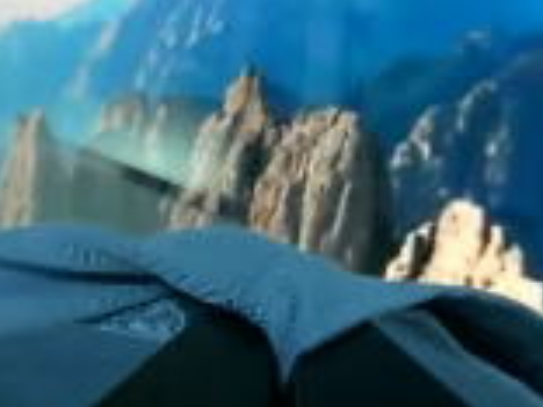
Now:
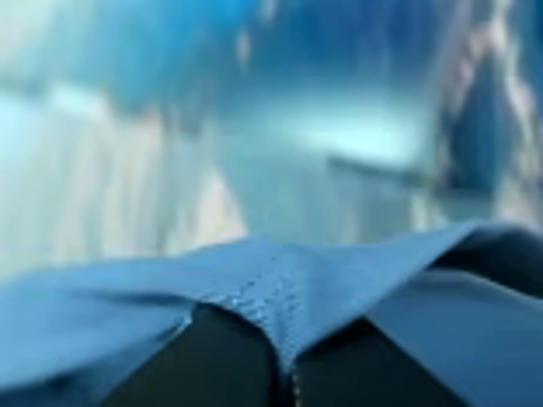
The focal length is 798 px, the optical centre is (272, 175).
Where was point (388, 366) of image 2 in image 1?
on the gripper
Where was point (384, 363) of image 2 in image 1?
on the gripper
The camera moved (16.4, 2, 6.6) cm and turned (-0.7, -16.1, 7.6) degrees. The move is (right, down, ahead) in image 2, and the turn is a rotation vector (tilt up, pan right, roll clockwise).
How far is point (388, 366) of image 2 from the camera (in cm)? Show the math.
In image 1: it moves with the camera, so can't triangulate
Depth ≈ 13.9 cm
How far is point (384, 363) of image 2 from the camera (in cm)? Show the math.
In image 1: it moves with the camera, so can't triangulate
Depth ≈ 14.0 cm
